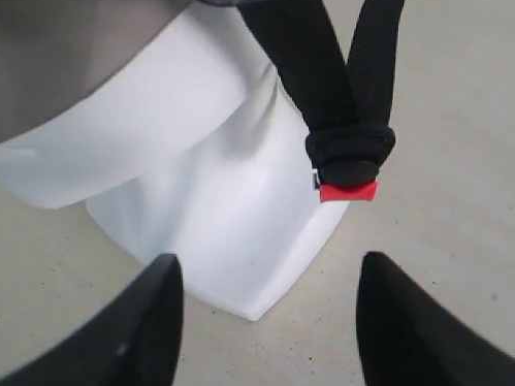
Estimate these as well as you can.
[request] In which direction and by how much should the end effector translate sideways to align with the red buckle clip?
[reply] right by 30 mm
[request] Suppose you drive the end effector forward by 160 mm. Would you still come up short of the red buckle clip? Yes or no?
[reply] no
